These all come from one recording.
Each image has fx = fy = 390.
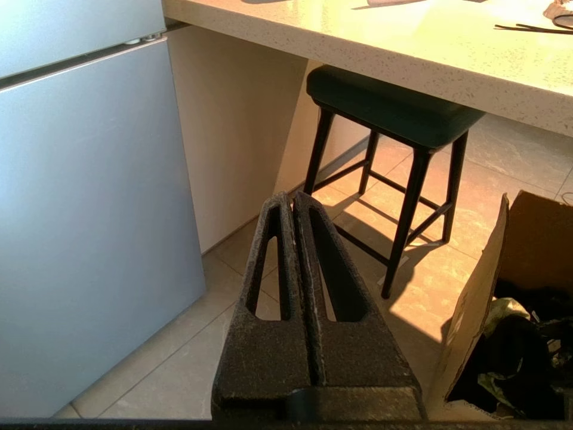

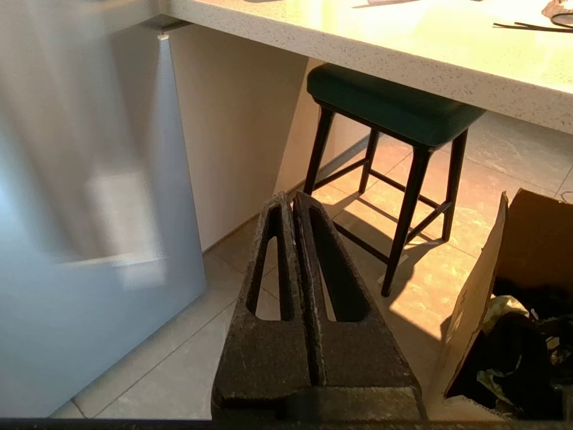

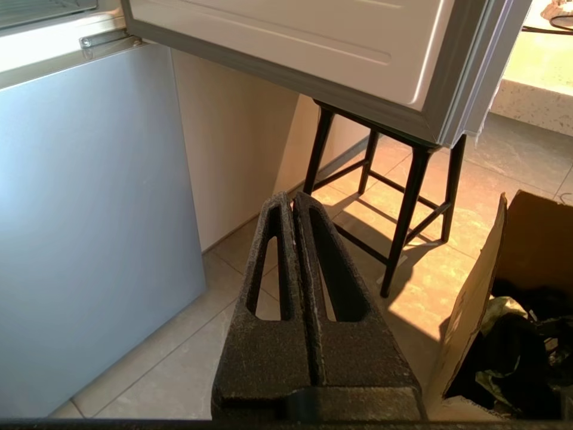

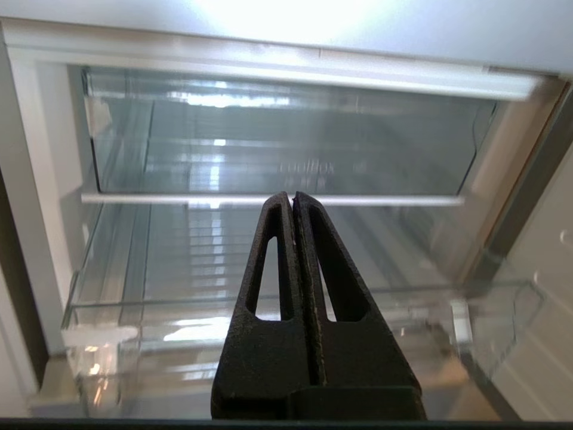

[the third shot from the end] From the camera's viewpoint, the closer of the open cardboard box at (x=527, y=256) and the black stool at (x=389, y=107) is the black stool.
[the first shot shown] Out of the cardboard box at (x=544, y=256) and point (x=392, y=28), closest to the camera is point (x=392, y=28).
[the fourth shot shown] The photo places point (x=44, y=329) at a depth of 43.3 cm.
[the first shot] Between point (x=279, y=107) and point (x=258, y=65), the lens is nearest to point (x=258, y=65).
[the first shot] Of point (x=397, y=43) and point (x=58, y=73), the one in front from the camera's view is point (x=397, y=43).
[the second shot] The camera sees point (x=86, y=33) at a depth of 57.9 cm.
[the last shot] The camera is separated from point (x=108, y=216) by 39.1 cm.
